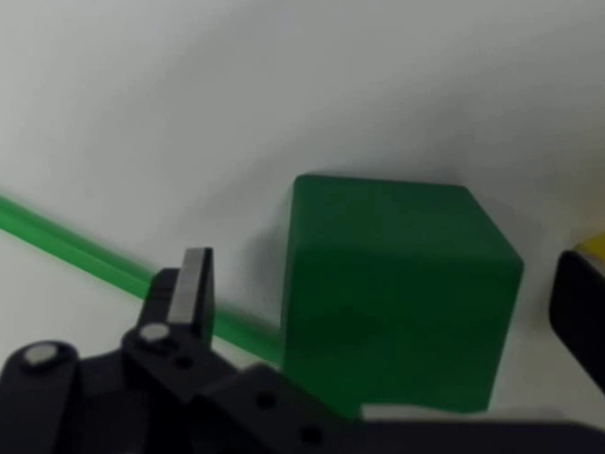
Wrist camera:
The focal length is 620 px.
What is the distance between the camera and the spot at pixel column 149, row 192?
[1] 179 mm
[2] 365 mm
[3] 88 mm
1
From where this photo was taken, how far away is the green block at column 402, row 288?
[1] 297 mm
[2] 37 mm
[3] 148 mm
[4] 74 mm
3
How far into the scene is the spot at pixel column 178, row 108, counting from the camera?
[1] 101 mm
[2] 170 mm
2
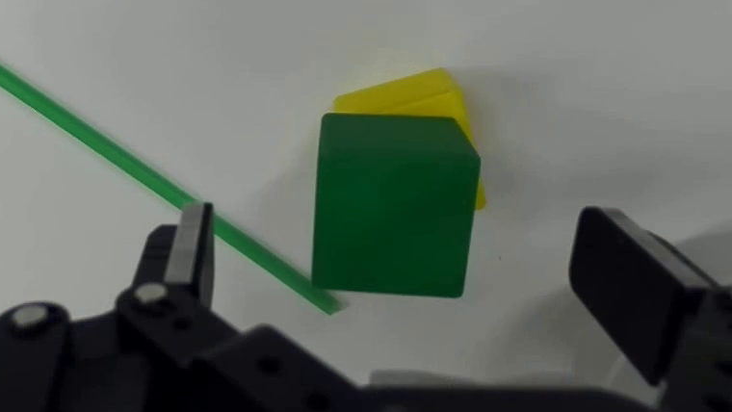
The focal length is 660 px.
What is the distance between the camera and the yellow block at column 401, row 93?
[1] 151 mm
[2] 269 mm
2
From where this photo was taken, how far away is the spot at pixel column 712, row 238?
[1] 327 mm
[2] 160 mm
1
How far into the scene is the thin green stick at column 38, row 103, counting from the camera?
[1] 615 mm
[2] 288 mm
2
